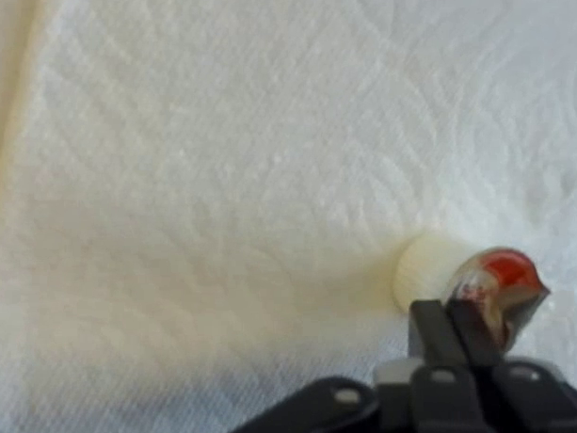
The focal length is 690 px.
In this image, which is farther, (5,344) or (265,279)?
(265,279)

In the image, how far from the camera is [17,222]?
13.9 cm

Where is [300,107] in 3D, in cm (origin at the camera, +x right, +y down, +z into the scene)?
(0.3, -2.5, 15.9)

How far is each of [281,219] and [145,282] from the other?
0.114ft

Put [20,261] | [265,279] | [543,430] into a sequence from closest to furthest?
[543,430]
[20,261]
[265,279]

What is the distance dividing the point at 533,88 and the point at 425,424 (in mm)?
116

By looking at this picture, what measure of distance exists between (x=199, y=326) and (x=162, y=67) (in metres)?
0.059

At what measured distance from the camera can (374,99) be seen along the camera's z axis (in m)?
0.167

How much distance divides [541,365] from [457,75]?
80mm

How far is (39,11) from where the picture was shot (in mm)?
131

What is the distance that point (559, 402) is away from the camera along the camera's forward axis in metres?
0.115

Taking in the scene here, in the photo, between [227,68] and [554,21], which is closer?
[227,68]

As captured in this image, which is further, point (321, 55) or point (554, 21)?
point (554, 21)

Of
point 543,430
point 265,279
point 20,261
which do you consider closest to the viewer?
point 543,430

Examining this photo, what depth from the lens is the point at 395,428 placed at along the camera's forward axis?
119 millimetres

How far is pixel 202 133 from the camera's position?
151mm

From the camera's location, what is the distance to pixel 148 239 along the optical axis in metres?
0.152

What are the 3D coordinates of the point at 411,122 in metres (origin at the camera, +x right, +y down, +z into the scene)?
(0.031, -0.023, 0.173)

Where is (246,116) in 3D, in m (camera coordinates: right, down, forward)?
(-0.009, -0.022, 0.154)

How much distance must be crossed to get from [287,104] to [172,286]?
49 mm

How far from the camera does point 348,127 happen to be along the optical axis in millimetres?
166

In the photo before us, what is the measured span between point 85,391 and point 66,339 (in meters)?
0.013

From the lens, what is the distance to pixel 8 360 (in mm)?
145
